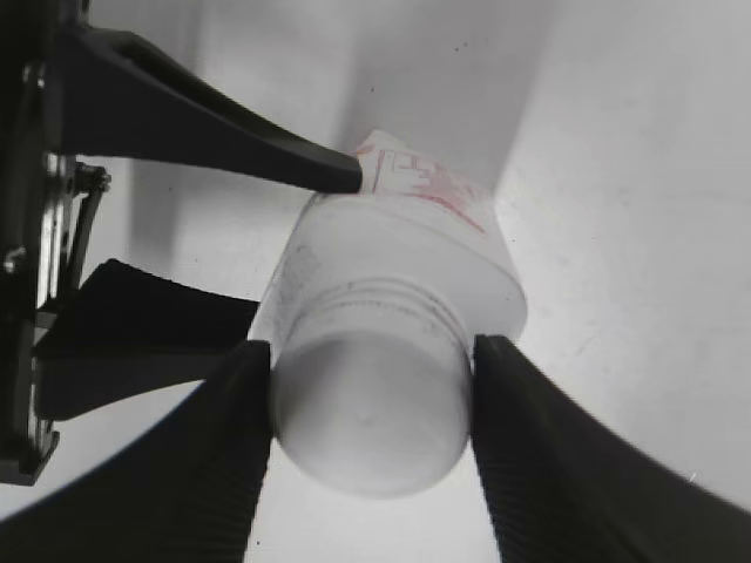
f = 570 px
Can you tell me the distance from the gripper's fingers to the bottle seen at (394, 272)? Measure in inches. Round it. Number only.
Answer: 1
